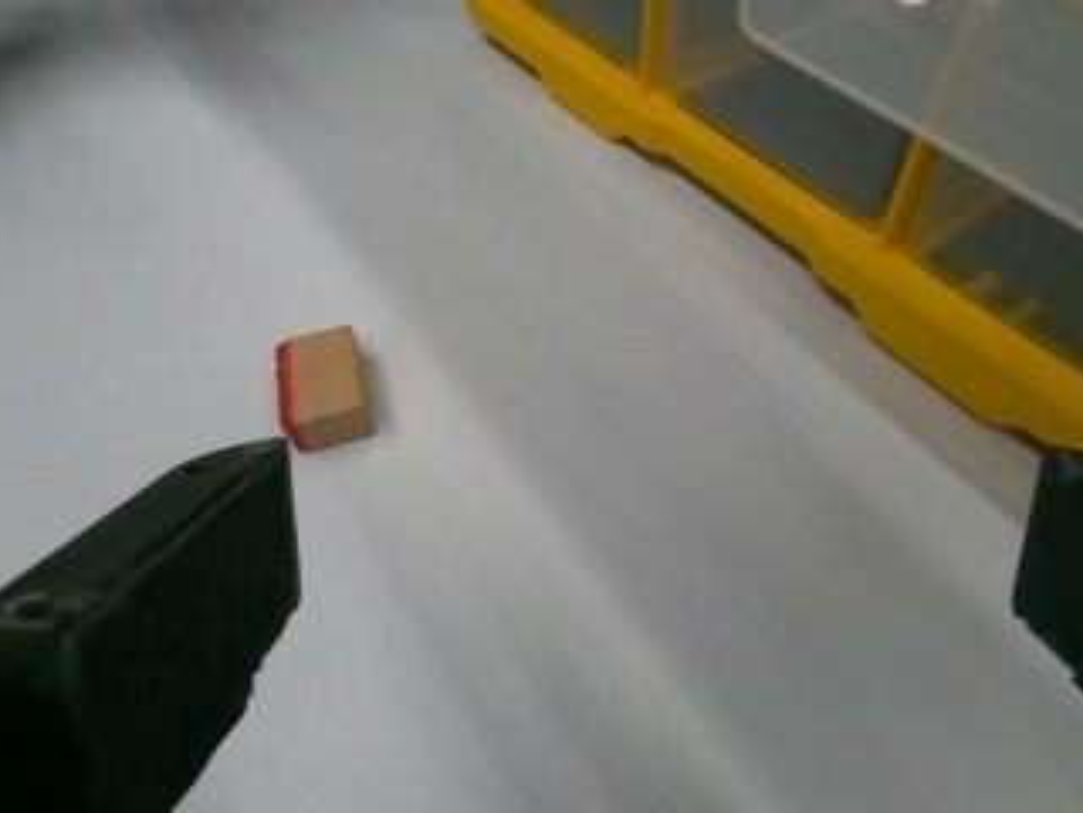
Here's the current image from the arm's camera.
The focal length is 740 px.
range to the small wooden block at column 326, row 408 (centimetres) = 22
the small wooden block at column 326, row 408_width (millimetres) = 25
